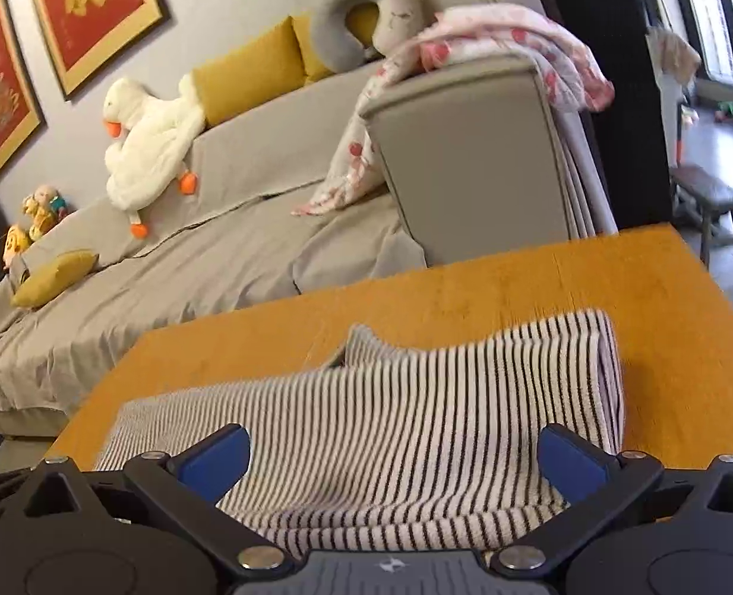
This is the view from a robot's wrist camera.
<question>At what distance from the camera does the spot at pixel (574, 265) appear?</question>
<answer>10.9 inches from the camera.</answer>
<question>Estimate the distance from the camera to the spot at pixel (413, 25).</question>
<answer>It's about 40.4 inches away.</answer>
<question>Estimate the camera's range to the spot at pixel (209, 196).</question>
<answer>Maybe 54.1 inches.</answer>
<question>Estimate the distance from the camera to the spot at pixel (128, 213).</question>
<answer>The spot at pixel (128, 213) sits about 58.3 inches away.</answer>
